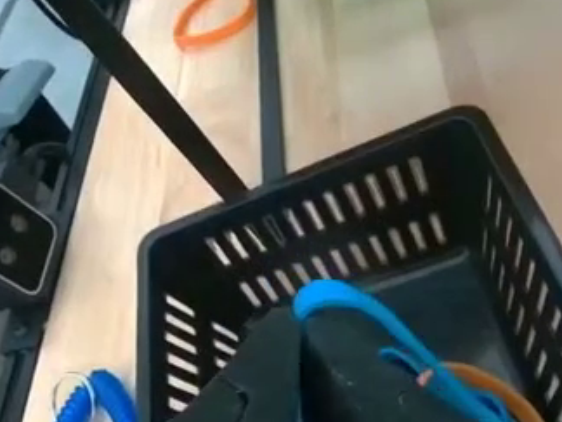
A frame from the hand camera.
Q: I'd like the distance from the camera to the point at (160, 207).
A: 0.276 m
Q: How far does the point at (182, 318) lie from the point of view of this shot?
A: 0.186 m
Q: Is distance camera to the point at (439, 52) smaller than 0.2 m? Yes or no?
A: no
Q: Pick the farther one: the point at (340, 99) or the point at (555, 351).
A: the point at (340, 99)
Q: Compare the depth of the point at (554, 289) and the point at (490, 278); which is closer to the camera?
A: the point at (554, 289)
